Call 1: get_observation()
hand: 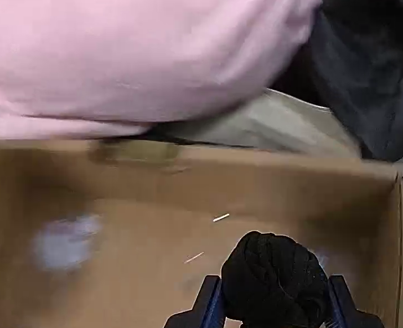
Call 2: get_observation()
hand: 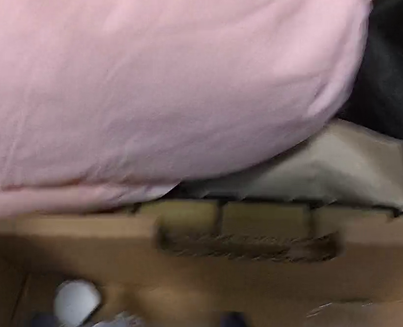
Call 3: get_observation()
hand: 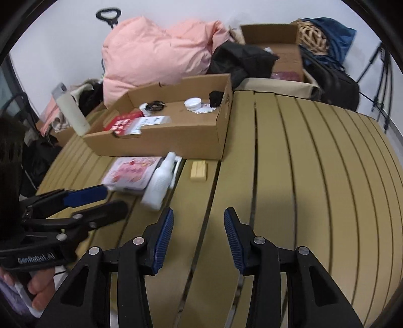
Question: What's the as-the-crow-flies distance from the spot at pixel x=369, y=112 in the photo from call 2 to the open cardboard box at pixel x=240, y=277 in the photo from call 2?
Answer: 13.8 centimetres.

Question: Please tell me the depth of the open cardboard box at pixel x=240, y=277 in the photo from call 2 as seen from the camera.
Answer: 12.5 centimetres.

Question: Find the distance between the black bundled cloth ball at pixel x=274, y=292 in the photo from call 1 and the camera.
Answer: 10.0 centimetres.

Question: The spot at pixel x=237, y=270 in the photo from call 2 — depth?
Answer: 11.9 centimetres.

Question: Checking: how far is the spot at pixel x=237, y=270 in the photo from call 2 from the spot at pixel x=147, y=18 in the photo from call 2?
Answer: 10.1 centimetres.

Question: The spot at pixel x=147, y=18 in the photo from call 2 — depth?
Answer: 9.2 centimetres.

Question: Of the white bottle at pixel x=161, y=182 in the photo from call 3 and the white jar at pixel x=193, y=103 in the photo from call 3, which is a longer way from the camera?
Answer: The white jar.

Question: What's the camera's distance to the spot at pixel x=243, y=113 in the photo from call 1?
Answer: 26.3 centimetres.

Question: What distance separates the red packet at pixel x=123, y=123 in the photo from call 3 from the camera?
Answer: 32.1 centimetres.

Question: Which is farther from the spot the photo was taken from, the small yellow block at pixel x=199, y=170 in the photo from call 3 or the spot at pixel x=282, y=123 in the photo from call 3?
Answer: The spot at pixel x=282, y=123 in the photo from call 3.

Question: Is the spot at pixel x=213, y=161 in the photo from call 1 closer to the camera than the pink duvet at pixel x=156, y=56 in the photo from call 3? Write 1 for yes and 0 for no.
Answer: 1

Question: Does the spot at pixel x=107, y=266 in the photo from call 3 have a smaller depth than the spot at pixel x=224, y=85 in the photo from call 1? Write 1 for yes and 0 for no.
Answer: 1

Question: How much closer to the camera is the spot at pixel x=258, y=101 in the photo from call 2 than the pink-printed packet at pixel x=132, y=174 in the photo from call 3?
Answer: 12.1 centimetres.

